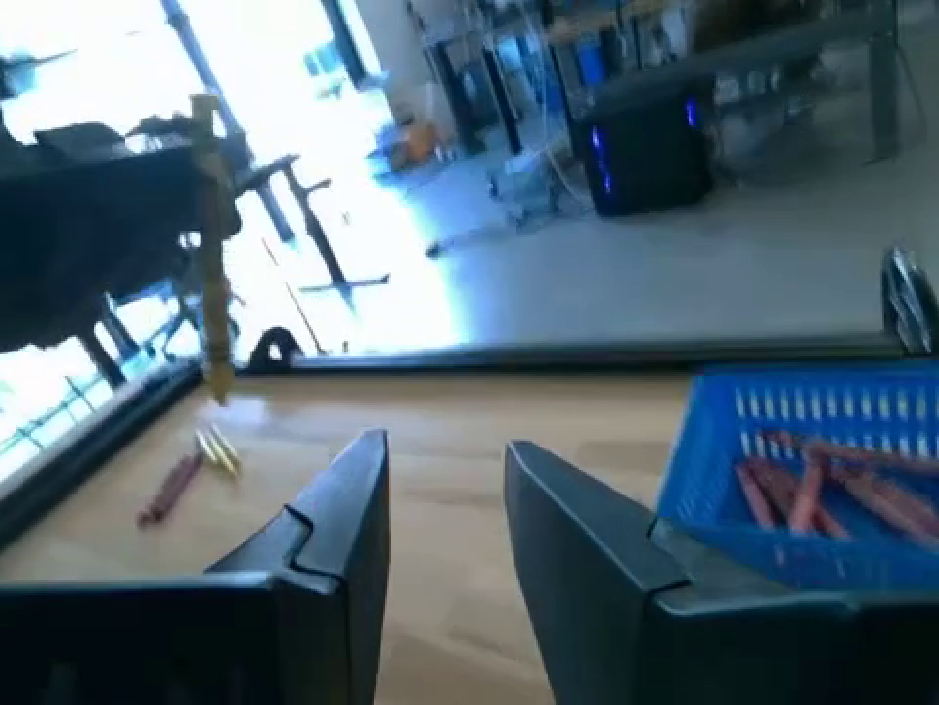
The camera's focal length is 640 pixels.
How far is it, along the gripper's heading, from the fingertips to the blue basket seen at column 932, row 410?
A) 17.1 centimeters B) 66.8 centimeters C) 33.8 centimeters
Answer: A)
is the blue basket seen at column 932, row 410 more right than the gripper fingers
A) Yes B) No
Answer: A)
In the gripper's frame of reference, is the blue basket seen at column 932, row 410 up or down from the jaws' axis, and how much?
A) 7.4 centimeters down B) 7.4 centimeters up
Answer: A)
